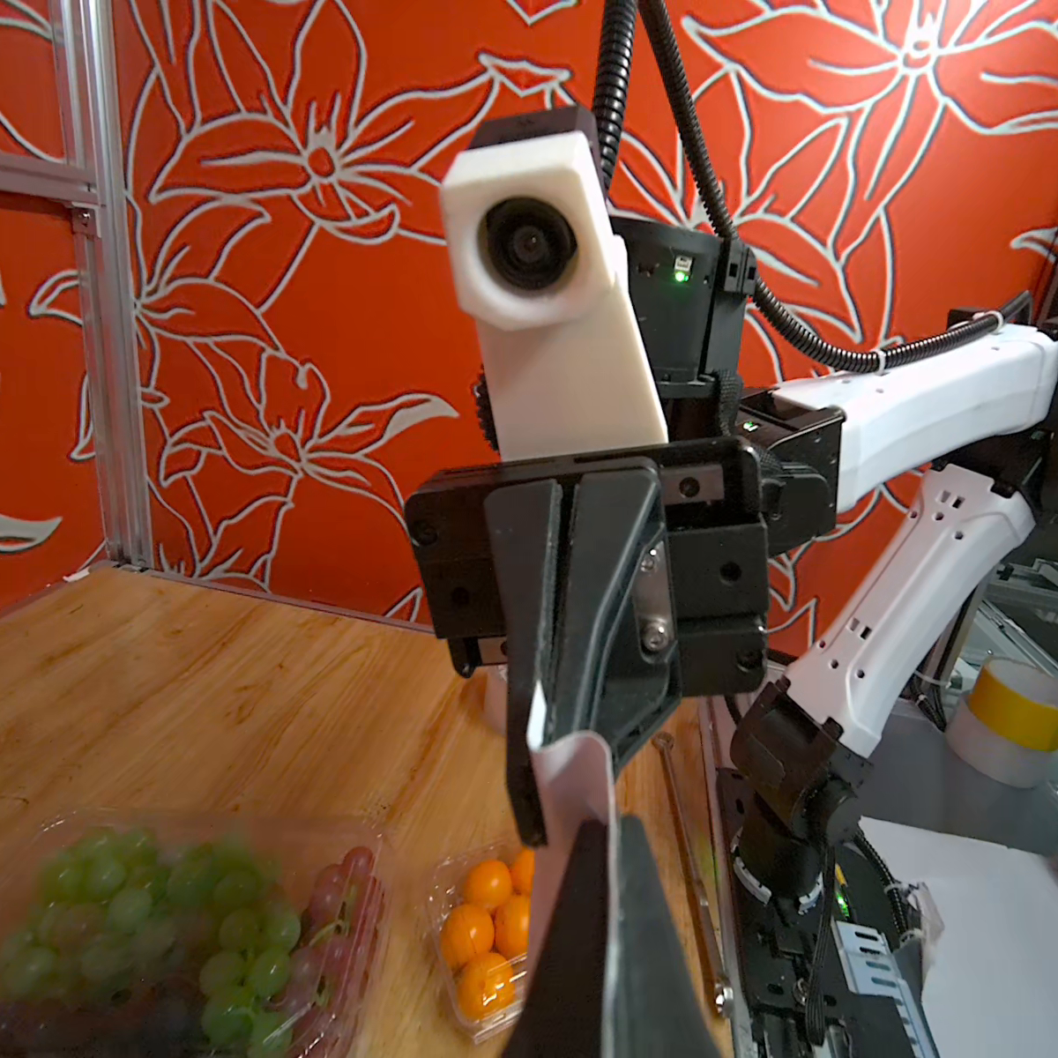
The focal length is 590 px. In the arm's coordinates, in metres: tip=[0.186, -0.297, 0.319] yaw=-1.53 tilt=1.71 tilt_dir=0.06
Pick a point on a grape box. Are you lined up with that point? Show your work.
Grape box: at (184, 924)
Going straight down, the gripper lands at: (601, 846)
Error right in the picture ≈ -0.179 m
Error up in the picture ≈ 0.145 m (measured parallel to the ground, though from here the point appears below the landing spot)
Picture right, in the arm's axes = (cos(yaw), sin(yaw)) = (cos(-1.53), sin(-1.53)) = (0.041, -0.999)
Picture up, in the arm's axes = (-sin(yaw), cos(yaw)) = (0.999, 0.041)
Move = error right · picture right + error up · picture up = -0.179 · (0.041, -0.999) + 0.145 · (0.999, 0.041) = (0.138, 0.185) m
Target = tip + move = (0.186, -0.297) + (0.138, 0.185) = (0.324, -0.112) m
Length of the move = √(0.138² + 0.185²) = 0.231 m
Lined up (within 0.02 m)? 0.231 ≥ 0.02, so no
